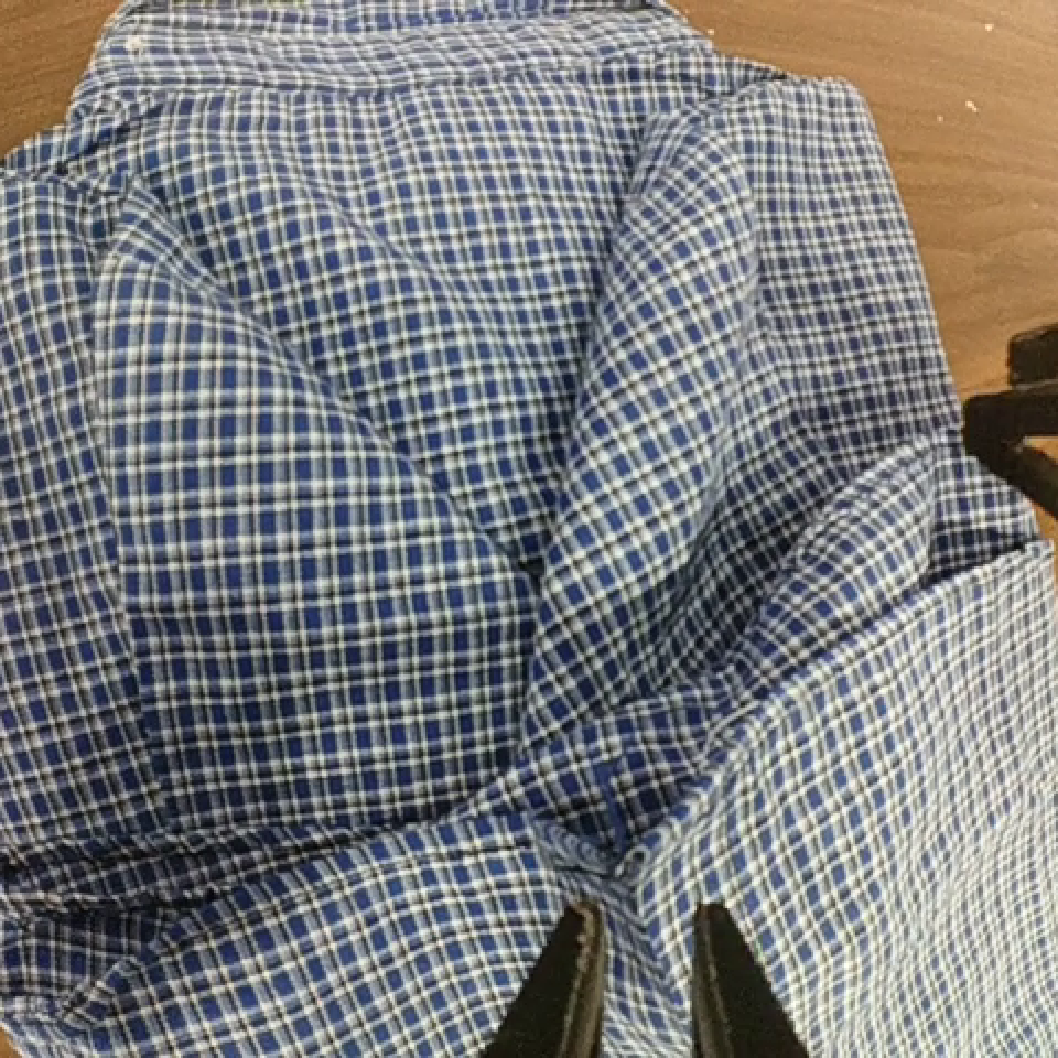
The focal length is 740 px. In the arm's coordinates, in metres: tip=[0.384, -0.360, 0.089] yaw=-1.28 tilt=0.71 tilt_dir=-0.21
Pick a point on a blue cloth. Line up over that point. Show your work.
Blue cloth: at (468, 508)
Going straight down, the gripper lands at: (559, 866)
Gap right in the image ~ -0.016 m
Gap up in the image ~ 0.074 m
Image right, in the arm's axes = (cos(yaw), sin(yaw)) = (cos(-1.28), sin(-1.28)) = (0.287, -0.958)
Image up, in the arm's axes = (-sin(yaw), cos(yaw)) = (0.958, 0.287)
Move = gap right * image right + gap up * image up = -0.016 * (0.287, -0.958) + 0.074 * (0.958, 0.287) = (0.066, 0.037) m
Target = tip + move = (0.384, -0.360) + (0.066, 0.037) = (0.450, -0.323) m
Distance to move = sqrt(0.066**2 + 0.037**2) = 0.076 m
Lined up to begin with (within 0.02 m)? 0.076 >= 0.02, so no
